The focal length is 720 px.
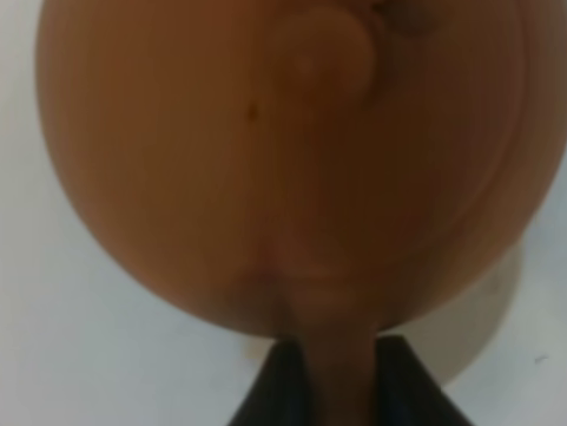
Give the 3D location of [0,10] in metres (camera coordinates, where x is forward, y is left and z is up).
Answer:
(0.211, 0.081, 0.059)

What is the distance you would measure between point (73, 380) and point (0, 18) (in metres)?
0.119

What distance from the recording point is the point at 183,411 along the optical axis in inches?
10.37

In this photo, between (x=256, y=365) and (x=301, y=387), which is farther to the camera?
(x=256, y=365)

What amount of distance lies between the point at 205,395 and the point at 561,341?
0.154 meters

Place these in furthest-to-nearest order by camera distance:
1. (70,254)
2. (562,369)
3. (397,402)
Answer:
(562,369), (70,254), (397,402)

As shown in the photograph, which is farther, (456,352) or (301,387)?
(456,352)

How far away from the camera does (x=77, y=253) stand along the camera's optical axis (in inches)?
9.28

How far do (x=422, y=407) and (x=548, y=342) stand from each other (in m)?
0.236

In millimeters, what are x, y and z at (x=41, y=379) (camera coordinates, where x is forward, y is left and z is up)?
(245, 80, -55)

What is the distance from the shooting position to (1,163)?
0.223m

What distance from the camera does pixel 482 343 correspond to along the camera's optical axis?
29.5 centimetres

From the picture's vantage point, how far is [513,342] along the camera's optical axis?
0.984 ft

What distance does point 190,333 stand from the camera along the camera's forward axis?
255 millimetres

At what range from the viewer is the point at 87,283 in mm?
240

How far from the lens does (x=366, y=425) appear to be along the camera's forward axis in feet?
0.355

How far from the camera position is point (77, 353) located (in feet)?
0.805

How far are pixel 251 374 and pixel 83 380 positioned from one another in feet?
0.194

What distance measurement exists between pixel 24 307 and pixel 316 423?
6.13 inches

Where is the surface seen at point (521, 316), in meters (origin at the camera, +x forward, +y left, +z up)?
(0.297, -0.099, -0.043)

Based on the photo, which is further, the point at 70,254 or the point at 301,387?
the point at 70,254

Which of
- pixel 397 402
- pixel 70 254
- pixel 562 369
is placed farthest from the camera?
pixel 562 369

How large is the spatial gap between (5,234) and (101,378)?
0.059 metres
